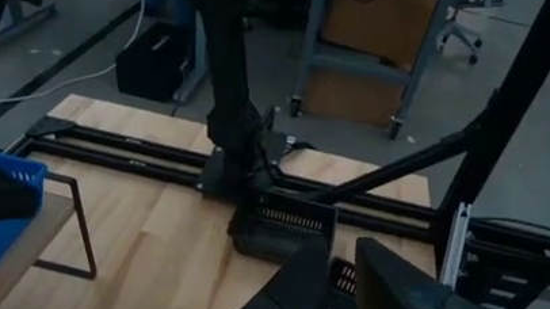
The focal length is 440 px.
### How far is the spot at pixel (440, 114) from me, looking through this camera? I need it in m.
Approximately 2.85 m.

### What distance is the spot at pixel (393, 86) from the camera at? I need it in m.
Approximately 2.43 m.

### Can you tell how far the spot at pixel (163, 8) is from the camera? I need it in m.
Approximately 3.10 m.

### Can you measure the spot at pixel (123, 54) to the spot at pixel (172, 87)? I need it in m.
Approximately 0.31 m.

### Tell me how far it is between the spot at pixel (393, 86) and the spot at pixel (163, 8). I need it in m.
Approximately 1.68 m.

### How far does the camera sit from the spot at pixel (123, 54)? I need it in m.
Approximately 2.52 m.

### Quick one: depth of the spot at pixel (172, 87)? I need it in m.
Approximately 2.57 m.

